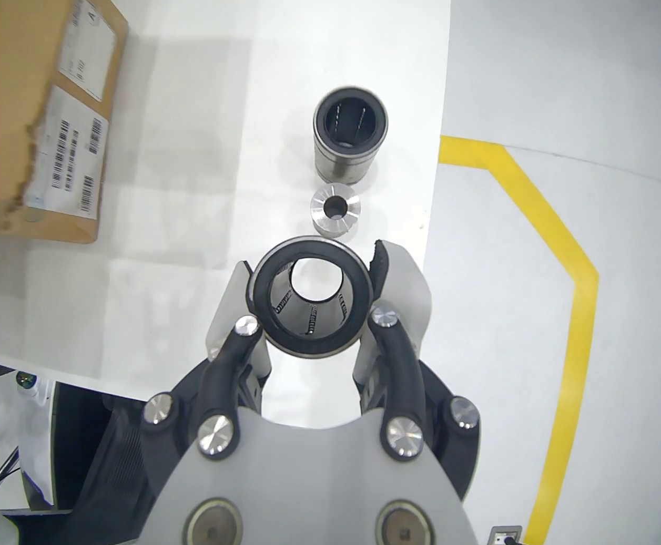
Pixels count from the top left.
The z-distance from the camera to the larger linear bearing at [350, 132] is 8 in.
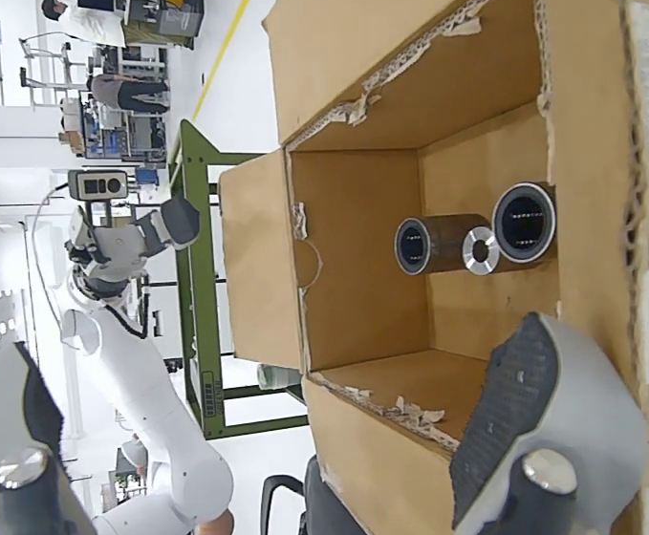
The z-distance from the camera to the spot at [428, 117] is 15 in.
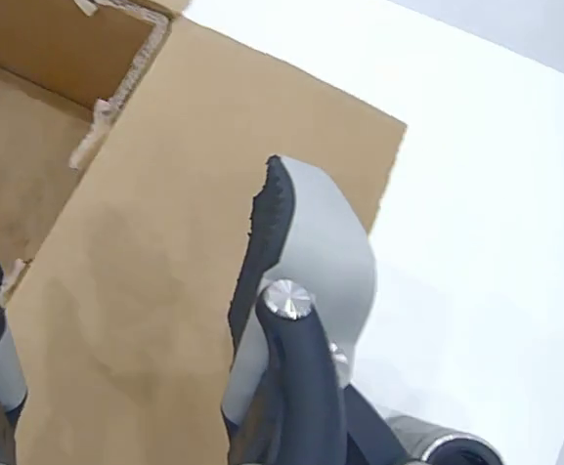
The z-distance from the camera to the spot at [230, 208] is 8 in.
